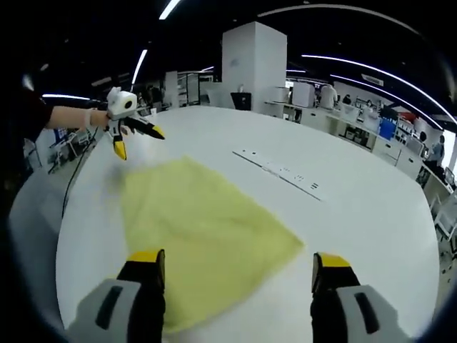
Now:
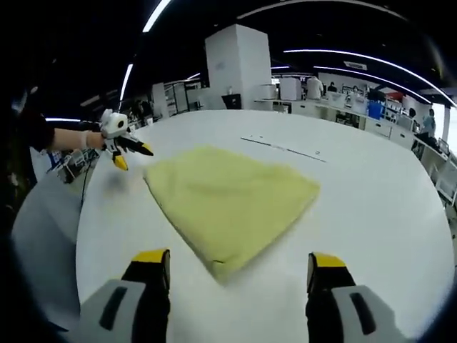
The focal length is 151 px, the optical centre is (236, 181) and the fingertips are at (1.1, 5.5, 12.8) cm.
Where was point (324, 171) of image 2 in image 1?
[315, 214]
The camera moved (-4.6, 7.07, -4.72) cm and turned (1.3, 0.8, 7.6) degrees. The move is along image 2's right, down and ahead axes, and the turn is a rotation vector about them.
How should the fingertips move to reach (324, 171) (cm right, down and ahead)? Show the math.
Match in image 1: (315, 214)
Lens distortion: too large to triangulate
Depth ≈ 28.4 cm
Right of the camera ≈ 18.9 cm
Down from the camera ≈ -2.1 cm
Offset = (right, down, depth) - fingertips = (18.9, -2.1, 28.4) - (1.1, 5.5, 12.8) = (17.8, -7.6, 15.6) cm
Between the fingers? no
